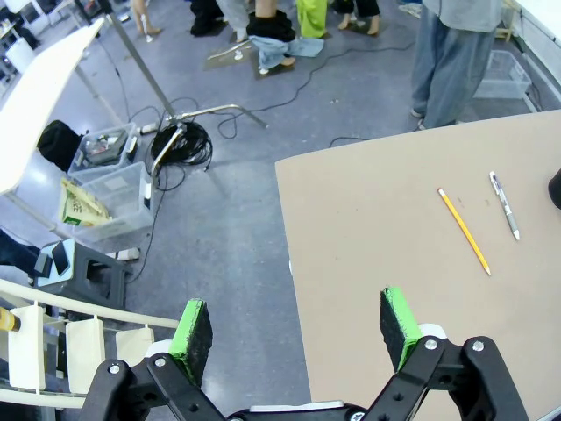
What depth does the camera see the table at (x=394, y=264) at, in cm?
48.8 cm
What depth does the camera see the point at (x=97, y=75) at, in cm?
288.2 cm
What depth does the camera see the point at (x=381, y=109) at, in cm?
183.1 cm
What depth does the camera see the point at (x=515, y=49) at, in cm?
188.7 cm
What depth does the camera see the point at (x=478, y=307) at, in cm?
42.2 cm
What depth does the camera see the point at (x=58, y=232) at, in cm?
133.3 cm
